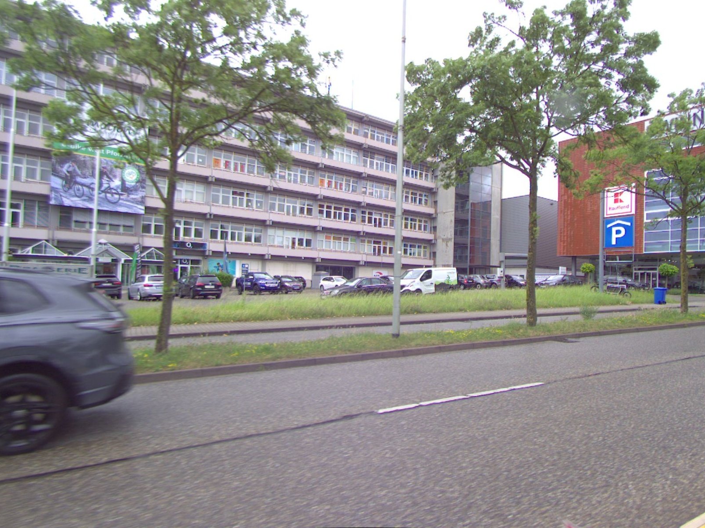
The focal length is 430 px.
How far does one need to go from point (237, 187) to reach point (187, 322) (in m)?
53.6

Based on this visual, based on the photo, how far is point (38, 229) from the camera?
142 ft

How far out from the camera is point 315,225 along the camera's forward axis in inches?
2397

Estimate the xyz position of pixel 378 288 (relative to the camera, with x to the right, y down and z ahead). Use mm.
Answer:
(1287, 1143, 21099)

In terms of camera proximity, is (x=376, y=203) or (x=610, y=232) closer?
(x=610, y=232)

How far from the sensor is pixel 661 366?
284 inches

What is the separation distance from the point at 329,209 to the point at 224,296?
4700cm

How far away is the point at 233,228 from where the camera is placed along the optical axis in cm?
5551

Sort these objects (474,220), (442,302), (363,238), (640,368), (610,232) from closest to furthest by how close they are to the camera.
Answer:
(640,368) → (442,302) → (610,232) → (363,238) → (474,220)

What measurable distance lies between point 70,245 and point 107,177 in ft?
25.0

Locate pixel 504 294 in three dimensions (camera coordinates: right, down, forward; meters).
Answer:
(8.39, 1.62, 23.67)

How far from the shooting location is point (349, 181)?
215 feet

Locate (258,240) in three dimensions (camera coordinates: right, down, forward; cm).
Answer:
(-1220, -290, 5731)

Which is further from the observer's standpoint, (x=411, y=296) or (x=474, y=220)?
(x=474, y=220)

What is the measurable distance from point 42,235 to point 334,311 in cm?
3945

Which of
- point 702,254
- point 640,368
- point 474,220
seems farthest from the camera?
point 474,220

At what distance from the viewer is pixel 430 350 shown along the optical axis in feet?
30.8

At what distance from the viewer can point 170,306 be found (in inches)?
185

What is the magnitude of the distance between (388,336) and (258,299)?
8.47m

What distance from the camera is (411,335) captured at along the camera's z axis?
10273 mm

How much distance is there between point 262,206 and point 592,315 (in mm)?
47590

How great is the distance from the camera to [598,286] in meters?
30.0

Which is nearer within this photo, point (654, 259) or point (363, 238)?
point (654, 259)
